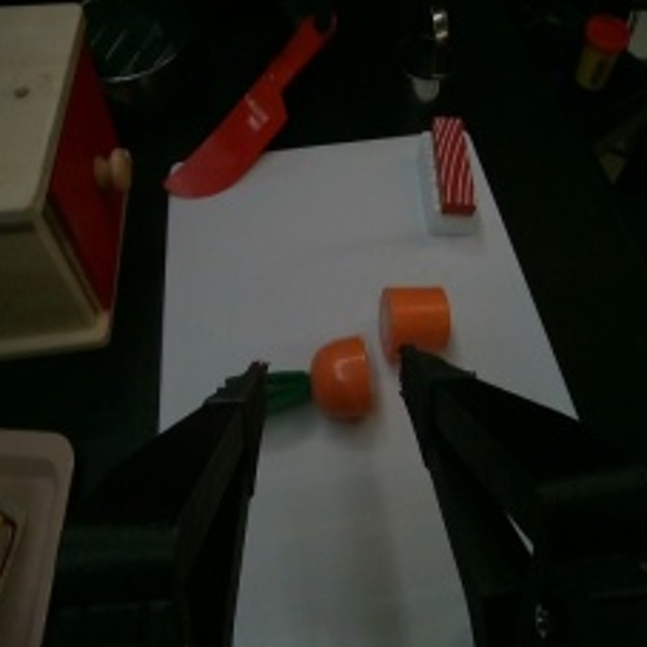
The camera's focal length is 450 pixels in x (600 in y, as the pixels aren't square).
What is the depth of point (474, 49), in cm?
47.7
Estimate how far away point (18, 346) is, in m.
0.30
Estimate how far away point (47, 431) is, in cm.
27.1
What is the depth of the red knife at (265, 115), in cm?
42.0
